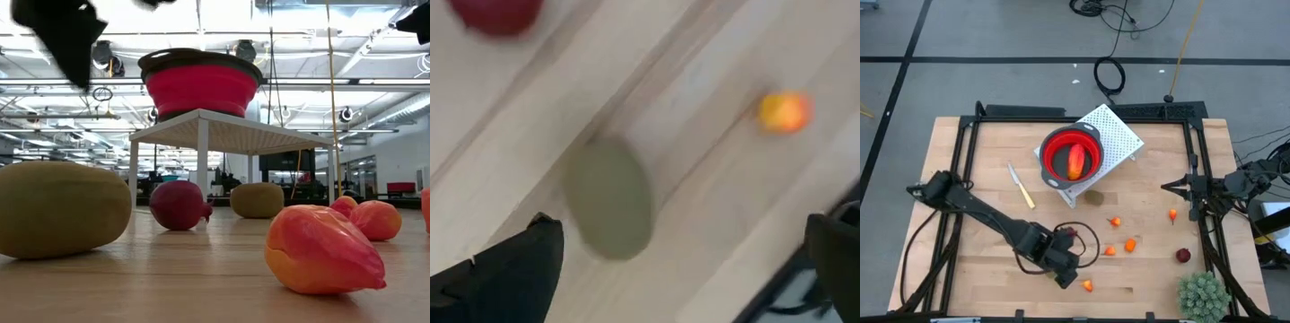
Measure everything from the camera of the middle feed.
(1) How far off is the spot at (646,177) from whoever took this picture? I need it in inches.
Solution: roughly 8.5 inches
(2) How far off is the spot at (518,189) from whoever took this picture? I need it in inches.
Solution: roughly 7.9 inches
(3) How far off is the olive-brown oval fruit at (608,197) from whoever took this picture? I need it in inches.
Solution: roughly 6.6 inches
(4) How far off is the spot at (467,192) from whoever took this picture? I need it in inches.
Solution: roughly 7.6 inches
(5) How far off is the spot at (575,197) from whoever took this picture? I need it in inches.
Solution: roughly 6.8 inches
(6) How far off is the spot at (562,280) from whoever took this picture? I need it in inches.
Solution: roughly 8.6 inches
